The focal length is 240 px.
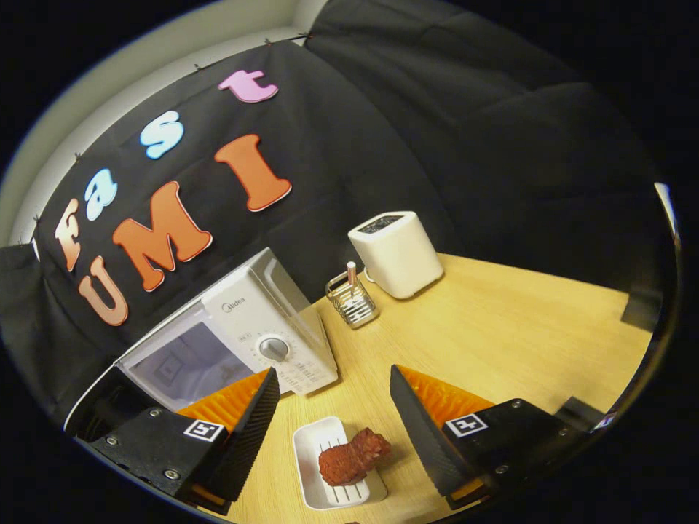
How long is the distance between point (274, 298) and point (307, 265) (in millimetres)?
455

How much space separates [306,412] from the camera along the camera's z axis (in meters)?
0.280

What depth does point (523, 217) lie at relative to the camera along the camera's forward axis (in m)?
0.582

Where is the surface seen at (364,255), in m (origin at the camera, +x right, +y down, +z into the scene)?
(0.033, -0.017, 0.506)

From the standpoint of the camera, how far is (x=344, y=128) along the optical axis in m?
0.706

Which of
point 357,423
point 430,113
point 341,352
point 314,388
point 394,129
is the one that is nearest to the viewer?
point 357,423

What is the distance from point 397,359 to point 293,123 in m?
0.834

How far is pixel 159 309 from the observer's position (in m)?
0.628

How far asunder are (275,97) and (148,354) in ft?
3.129

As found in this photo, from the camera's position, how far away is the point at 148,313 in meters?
0.622

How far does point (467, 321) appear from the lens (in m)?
0.307

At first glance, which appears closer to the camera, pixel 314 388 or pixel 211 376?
pixel 314 388

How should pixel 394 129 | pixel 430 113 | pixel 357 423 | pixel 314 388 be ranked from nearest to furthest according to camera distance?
pixel 357 423
pixel 314 388
pixel 430 113
pixel 394 129

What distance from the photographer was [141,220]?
1.842 feet

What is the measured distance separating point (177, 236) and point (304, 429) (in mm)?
736

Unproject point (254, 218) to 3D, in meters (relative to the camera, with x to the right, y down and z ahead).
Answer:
(-0.298, -0.158, 0.680)

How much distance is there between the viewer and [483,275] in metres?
0.381

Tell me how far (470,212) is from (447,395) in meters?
0.819

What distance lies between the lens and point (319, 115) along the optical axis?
0.676 metres

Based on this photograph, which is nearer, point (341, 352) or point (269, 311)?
point (269, 311)

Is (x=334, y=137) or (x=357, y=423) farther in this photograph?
(x=334, y=137)

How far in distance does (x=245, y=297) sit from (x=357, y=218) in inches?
22.58

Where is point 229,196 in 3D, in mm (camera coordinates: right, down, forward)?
(-378, -240, 647)
